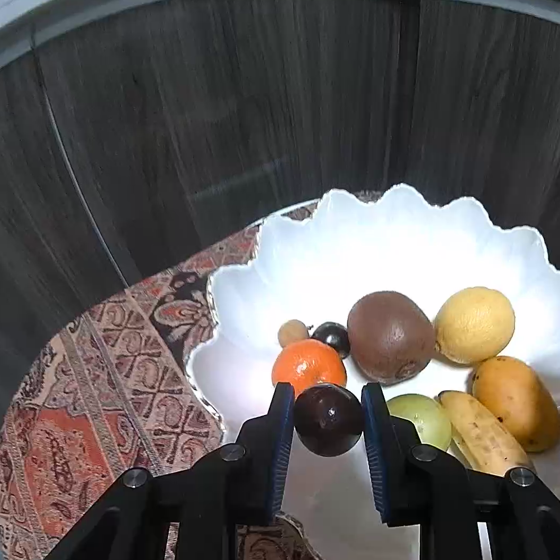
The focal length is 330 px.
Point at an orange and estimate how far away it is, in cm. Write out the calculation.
Pixel: (306, 364)
Edge pixels: (271, 373), (340, 359)
Apparent span = √((340 - 271)² + (373 - 359)²) = 70 px
Physical span ≈ 4.2 cm
Depth = focal length · physical span / apparent span = 330 · 4.2 / 70 = 19.8 cm
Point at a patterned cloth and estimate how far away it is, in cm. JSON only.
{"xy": [106, 402], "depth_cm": 20.8}
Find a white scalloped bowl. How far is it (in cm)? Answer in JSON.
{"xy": [312, 268], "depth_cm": 25.2}
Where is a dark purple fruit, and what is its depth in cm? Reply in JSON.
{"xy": [326, 412], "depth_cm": 10.6}
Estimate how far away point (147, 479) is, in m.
0.062
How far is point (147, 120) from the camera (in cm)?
24.9
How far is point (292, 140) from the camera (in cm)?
37.6
